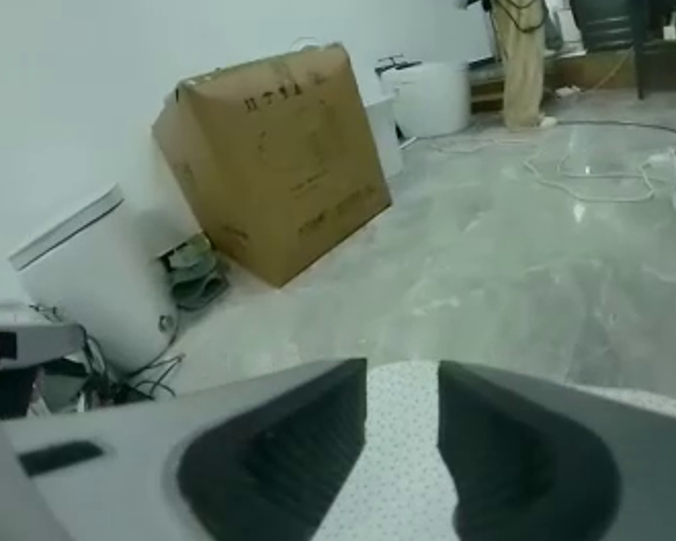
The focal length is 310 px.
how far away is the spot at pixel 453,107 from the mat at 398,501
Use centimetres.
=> 201.6 centimetres
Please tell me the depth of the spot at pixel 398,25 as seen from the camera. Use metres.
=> 1.935 metres
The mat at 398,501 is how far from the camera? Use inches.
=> 15.1 inches
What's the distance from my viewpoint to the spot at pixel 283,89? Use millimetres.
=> 815 millimetres
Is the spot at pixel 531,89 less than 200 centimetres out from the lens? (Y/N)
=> Y
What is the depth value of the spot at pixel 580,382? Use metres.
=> 0.380 metres
